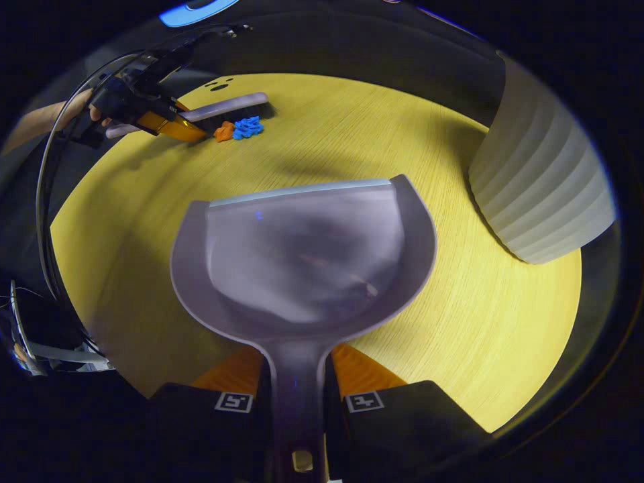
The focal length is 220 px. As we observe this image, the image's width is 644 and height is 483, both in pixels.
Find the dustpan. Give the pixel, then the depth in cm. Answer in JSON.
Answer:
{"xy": [302, 261], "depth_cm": 17.3}

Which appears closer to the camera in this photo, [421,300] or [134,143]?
[421,300]

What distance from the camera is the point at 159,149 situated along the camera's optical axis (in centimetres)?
28.1

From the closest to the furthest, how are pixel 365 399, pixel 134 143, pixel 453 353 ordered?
pixel 365 399, pixel 453 353, pixel 134 143

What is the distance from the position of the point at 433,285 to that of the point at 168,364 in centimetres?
27.8

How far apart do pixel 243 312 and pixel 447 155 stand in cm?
32.2

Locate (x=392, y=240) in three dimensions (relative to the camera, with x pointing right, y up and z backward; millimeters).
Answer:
(59, 1, -174)

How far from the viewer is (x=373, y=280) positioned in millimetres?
165

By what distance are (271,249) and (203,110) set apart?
0.262m

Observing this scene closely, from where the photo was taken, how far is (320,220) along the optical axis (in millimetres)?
182

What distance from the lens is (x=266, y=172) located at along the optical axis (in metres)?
0.232

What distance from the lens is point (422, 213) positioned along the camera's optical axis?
155mm

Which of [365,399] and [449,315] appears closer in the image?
[365,399]

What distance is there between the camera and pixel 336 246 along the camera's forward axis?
0.577ft

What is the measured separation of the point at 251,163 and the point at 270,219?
0.370ft

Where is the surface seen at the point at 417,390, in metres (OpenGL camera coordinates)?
(0.044, -0.071, -0.064)

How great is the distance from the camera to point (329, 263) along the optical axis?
0.565ft

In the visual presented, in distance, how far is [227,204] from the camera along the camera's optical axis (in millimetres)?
188
